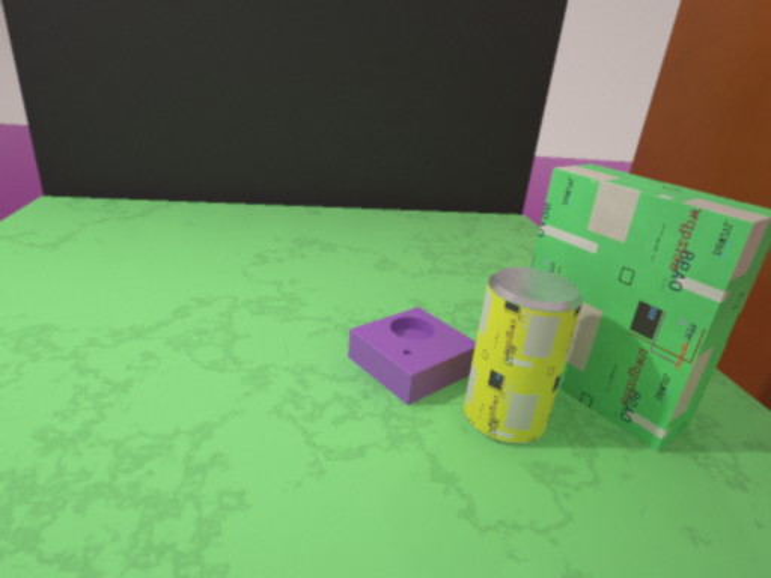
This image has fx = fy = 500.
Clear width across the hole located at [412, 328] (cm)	4.2
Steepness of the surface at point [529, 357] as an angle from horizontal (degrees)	90
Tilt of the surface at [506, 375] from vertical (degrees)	0
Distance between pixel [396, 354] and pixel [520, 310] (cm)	12.8
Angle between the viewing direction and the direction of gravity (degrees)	64
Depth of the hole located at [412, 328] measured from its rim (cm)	1.3
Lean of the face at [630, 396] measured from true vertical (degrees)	0
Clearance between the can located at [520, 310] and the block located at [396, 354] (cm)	2.3
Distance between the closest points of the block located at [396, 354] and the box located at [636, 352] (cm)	4.9
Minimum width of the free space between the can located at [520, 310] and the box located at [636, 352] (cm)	4.2
